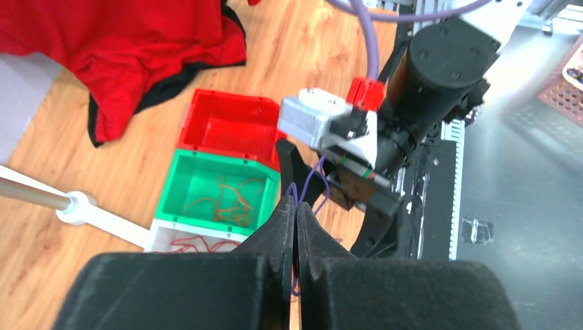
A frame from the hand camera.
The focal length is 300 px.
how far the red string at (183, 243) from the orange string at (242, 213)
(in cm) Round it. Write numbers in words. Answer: Eleven centimetres.
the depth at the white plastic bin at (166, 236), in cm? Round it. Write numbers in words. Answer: Forty-eight centimetres.
